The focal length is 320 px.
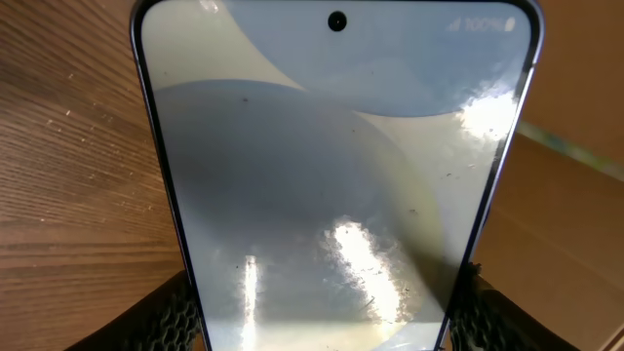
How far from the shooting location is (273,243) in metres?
0.079

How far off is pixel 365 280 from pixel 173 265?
28.6 cm

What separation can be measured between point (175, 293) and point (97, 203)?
19.4 cm

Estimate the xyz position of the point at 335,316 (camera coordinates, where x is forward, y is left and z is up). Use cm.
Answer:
(9.0, -0.7, -4.0)

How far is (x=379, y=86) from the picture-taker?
0.202ft

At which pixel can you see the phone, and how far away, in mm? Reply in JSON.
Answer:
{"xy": [340, 195], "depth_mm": 73}

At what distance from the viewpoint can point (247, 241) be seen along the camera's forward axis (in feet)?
0.259

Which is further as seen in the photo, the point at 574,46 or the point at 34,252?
the point at 574,46

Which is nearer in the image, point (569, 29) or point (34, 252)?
point (34, 252)

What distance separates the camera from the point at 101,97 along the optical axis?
19.5cm

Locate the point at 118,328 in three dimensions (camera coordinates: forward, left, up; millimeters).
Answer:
(63, 39, -30)

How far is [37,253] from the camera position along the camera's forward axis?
0.729 feet

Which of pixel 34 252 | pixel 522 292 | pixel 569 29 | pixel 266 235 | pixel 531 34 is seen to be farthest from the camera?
pixel 522 292

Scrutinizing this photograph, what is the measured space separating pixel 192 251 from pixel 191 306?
21 millimetres

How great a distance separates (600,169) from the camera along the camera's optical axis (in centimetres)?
80.1

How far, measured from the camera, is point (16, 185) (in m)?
0.192

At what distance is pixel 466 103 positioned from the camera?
2.46 inches

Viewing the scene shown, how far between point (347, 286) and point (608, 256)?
96.1cm
